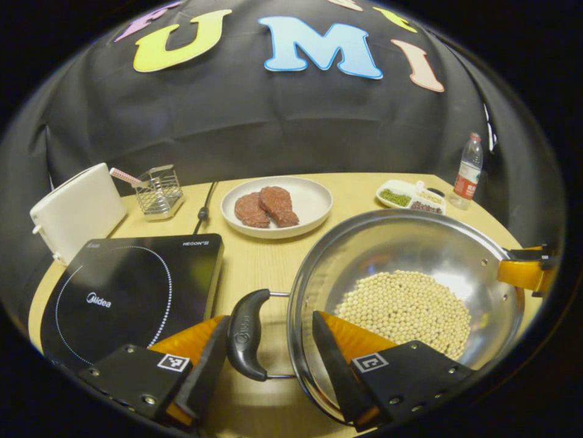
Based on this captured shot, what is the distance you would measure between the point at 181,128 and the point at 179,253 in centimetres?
45.6

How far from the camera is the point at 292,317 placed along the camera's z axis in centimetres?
12.7

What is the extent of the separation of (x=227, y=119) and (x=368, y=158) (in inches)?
17.98

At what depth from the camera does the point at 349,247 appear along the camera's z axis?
0.702ft

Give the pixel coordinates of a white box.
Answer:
(76, 210)

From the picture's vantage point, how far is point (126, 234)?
1.053 feet

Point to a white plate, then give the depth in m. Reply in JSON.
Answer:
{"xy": [310, 200], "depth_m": 0.408}

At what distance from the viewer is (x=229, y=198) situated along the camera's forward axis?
15.29 inches

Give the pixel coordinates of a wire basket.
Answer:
(160,191)

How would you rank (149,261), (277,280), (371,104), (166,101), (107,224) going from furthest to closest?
(371,104), (166,101), (107,224), (277,280), (149,261)

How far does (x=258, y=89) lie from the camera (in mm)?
419

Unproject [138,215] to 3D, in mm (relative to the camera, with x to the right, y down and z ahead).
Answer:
(-396, -12, 389)

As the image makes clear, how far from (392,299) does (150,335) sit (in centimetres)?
26.8

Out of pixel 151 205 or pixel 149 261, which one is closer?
pixel 149 261

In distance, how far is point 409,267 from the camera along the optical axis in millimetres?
234

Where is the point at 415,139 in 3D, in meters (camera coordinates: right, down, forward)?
(0.455, -0.322, 0.542)

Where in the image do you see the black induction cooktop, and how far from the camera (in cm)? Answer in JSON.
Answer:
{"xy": [127, 297], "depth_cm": 13.7}

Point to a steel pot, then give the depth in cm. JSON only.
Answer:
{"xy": [401, 244], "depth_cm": 23.7}

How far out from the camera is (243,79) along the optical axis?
0.392 metres

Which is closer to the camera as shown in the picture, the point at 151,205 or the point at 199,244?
the point at 199,244

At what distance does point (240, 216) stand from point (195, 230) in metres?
0.087

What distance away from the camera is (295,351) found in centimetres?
10.3
